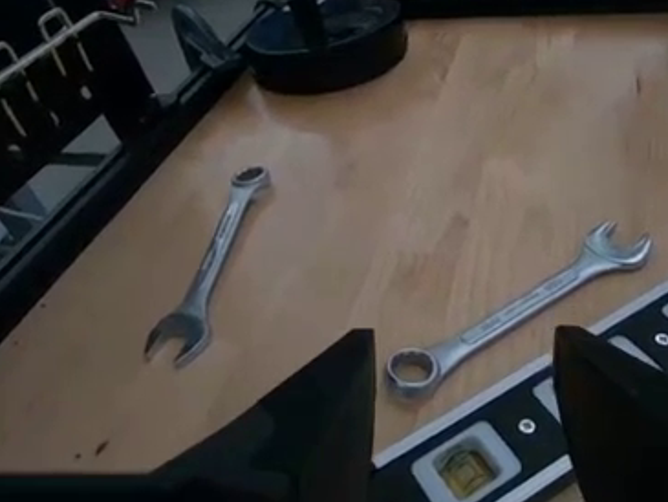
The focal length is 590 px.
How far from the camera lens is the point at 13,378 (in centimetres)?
29.9

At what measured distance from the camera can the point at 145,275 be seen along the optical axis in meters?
0.34

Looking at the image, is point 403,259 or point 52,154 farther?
point 52,154

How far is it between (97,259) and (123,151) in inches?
3.63

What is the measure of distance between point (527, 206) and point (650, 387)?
0.25 meters

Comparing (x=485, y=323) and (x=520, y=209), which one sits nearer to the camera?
(x=485, y=323)

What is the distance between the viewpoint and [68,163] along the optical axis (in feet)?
1.29

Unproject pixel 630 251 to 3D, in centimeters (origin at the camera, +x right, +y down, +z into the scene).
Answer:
(14.0, 0.0, 26.4)

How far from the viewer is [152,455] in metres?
0.25

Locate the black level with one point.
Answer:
(555, 446)

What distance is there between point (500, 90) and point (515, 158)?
0.275 ft

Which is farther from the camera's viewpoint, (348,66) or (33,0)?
(348,66)

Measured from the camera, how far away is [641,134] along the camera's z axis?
333 mm

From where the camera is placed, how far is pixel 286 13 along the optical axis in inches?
19.92

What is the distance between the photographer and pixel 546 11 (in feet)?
1.56

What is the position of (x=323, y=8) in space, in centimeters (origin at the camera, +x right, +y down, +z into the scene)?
(-0.8, -20.2, 50.0)

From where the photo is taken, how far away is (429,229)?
0.31 metres

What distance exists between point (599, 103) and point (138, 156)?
306 mm
